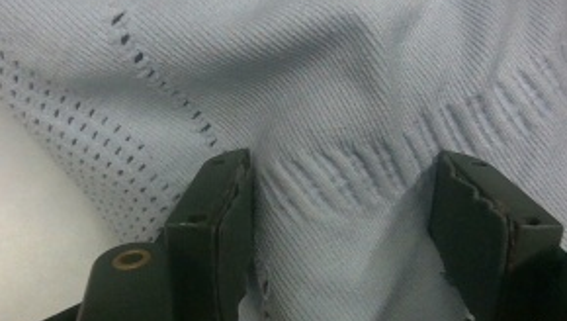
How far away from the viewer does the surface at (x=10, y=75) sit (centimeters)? That's 10.7 cm.
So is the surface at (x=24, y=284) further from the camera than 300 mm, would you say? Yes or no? No.
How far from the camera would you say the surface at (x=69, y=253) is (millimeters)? The camera is 125 mm from the surface at (x=69, y=253).
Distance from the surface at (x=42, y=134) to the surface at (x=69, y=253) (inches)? They're about 1.5 in apart.
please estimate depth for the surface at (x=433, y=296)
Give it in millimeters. Depth: 97 mm.
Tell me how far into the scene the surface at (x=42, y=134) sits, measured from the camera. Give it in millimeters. I'd say 106 mm.
